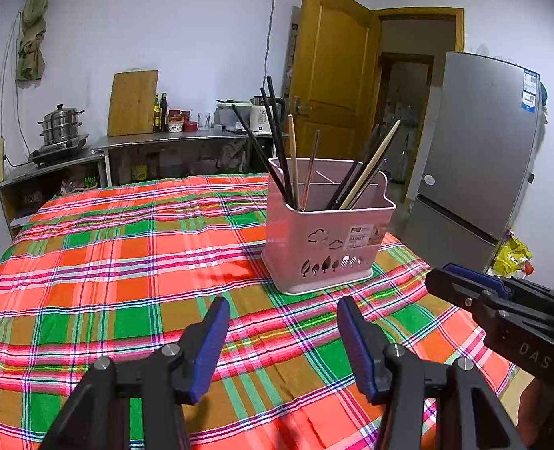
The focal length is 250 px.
Note to self: check how much farther the surface at (458, 207) is from the camera than the surface at (286, 403). (Unit: m) Just the number.
0.709
Would you say the surface at (243, 300) sits under 0.2 m away from the camera? (yes/no)
No.
What's the camera depth reading for the surface at (115, 131), in m? Just the number.
1.251
